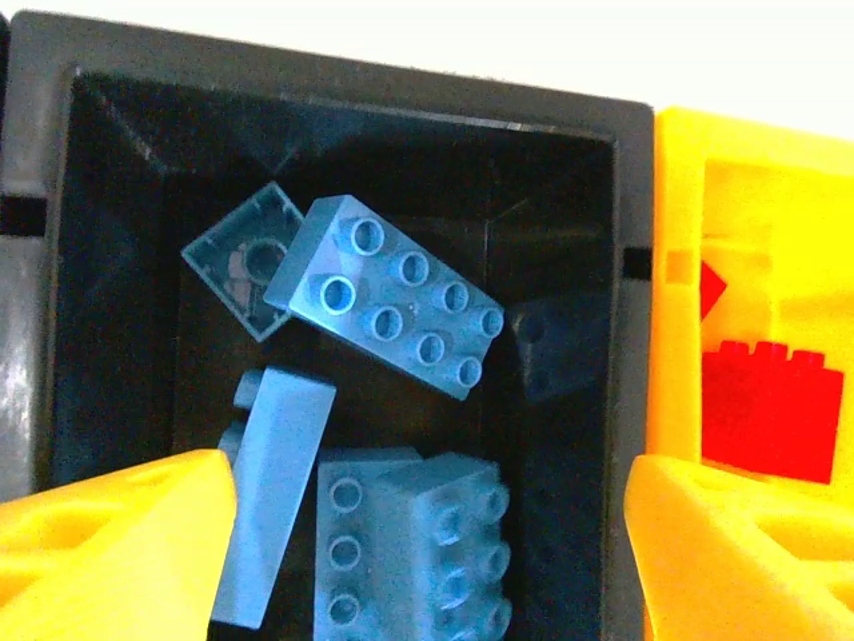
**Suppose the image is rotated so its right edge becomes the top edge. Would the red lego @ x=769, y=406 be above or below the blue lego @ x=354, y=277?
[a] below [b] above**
b

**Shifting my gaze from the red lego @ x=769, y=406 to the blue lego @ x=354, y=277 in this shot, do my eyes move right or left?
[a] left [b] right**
a

